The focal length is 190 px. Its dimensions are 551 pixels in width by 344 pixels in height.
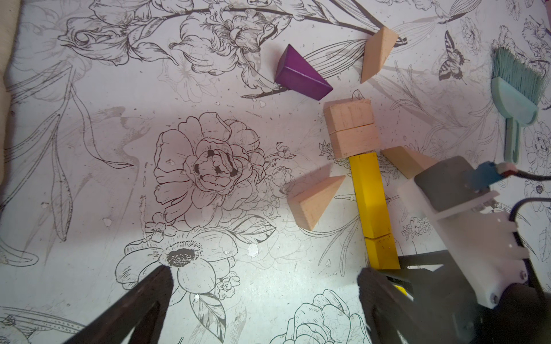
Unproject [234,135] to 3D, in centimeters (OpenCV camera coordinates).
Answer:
(-3.2, -3.2, 19.9)

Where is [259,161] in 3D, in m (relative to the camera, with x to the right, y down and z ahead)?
(-0.007, -0.008, 0.204)

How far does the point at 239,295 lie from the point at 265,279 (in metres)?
0.028

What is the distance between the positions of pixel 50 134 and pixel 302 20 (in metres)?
0.275

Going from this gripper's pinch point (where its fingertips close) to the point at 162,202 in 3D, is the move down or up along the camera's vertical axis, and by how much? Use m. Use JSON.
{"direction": "up", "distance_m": 0.022}

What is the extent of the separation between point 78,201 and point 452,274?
306mm

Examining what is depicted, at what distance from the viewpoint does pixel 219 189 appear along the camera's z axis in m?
0.189

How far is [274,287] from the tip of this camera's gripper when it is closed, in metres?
0.117

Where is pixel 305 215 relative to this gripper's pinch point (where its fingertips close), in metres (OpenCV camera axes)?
(0.037, -0.010, 0.086)

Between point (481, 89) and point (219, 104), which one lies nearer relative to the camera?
point (219, 104)

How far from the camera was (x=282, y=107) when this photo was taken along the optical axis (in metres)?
0.218

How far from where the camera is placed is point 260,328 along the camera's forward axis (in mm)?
187

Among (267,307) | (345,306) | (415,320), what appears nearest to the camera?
(415,320)

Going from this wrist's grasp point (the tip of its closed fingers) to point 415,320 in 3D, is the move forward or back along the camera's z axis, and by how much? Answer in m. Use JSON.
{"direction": "back", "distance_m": 0.032}

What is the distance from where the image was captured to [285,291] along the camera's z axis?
0.198m

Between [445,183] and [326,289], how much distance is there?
5.86 inches

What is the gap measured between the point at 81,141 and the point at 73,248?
80 mm

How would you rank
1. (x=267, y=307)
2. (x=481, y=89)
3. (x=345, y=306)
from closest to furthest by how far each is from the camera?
(x=267, y=307), (x=345, y=306), (x=481, y=89)

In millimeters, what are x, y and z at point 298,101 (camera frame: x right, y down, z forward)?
(37, -73, 225)

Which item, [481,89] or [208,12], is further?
[481,89]

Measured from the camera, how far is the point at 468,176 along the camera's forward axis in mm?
152

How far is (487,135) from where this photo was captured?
326mm

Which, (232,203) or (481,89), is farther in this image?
(481,89)

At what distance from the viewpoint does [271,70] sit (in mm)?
219

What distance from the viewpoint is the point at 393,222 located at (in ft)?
0.818

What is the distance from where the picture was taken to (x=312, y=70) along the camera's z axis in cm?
20.0

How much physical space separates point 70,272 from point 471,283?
29.8cm
